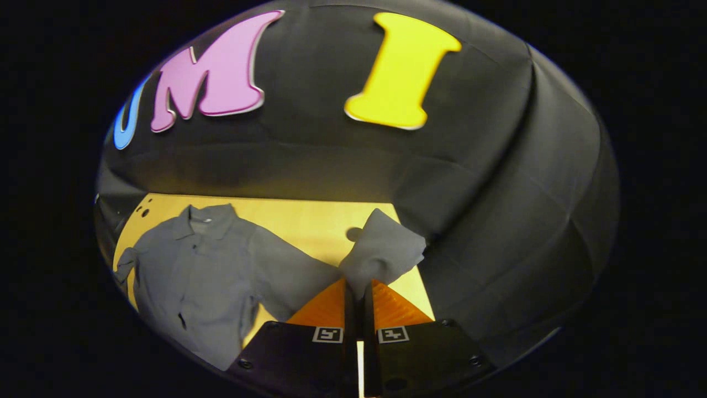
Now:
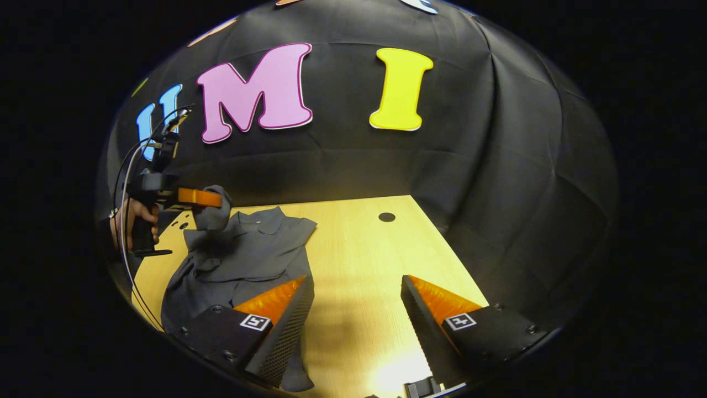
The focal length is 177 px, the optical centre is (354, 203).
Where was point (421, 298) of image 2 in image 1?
on the gripper
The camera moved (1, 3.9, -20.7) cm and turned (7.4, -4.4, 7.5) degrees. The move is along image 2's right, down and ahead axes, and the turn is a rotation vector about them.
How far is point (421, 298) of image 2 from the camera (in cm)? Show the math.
Same point in image 1: it moves with the camera, so can't triangulate
Depth by eye ≈ 9.9 cm
